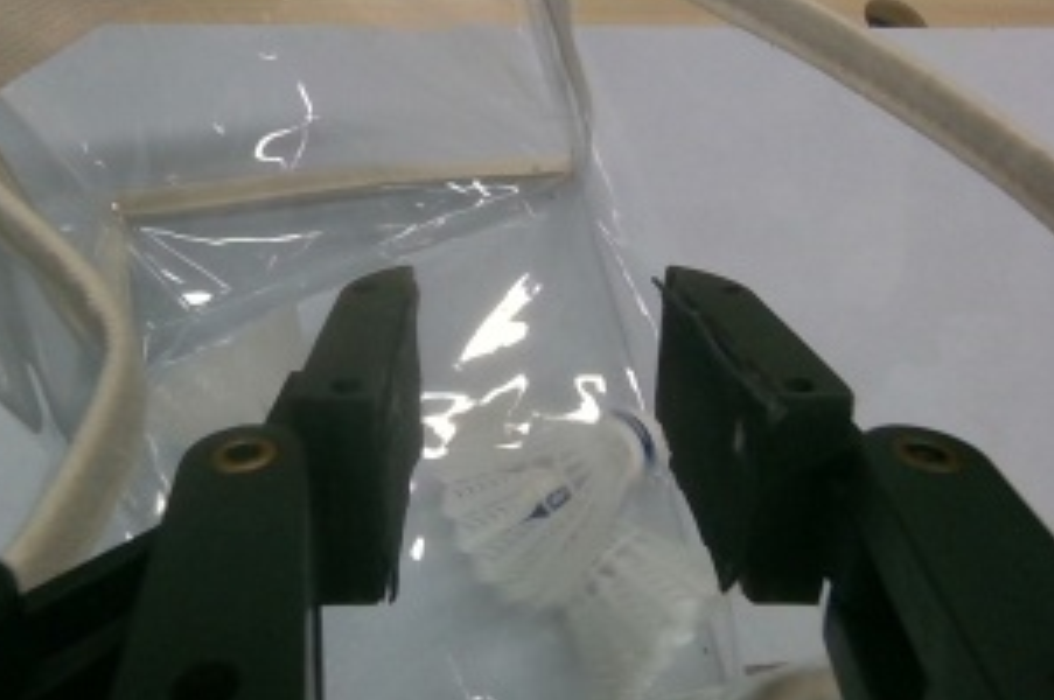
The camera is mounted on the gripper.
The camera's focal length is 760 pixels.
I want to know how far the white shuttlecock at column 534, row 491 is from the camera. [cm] 28.8 cm
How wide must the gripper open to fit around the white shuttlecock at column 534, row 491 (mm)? 70 mm
